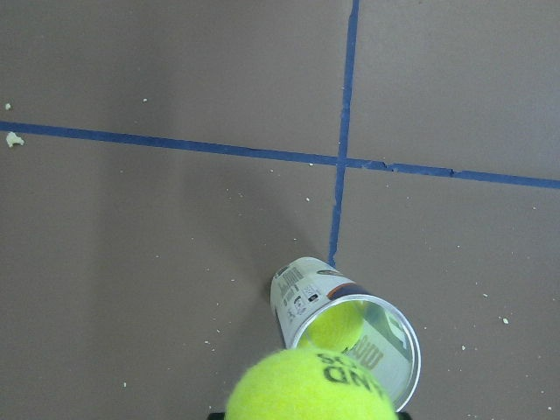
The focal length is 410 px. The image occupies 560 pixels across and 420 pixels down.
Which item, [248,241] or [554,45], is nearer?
[248,241]

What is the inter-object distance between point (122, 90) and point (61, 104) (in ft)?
0.204

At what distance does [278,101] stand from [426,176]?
18.3 cm

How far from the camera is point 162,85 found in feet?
1.395

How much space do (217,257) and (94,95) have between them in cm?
21.0

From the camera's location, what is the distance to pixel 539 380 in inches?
18.49

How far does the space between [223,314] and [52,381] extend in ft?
0.614

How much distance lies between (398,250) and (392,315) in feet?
0.625

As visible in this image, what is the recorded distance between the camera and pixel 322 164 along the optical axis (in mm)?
442

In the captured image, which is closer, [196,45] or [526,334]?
[196,45]

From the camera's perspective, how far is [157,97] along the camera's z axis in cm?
42.5

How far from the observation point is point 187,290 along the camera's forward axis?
431mm

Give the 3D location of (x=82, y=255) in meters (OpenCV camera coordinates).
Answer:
(-0.204, 0.044, 0.420)

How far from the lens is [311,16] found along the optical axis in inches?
17.24

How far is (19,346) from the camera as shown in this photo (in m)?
0.416

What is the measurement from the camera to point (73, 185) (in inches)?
16.48

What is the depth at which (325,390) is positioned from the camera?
12.6 centimetres

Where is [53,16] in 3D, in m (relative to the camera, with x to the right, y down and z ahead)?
(-0.232, -0.201, 0.414)

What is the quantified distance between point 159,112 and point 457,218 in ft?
1.131

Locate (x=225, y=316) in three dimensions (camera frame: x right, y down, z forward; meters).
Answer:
(-0.059, 0.111, 0.435)

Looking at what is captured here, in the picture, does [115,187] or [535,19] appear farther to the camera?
[535,19]
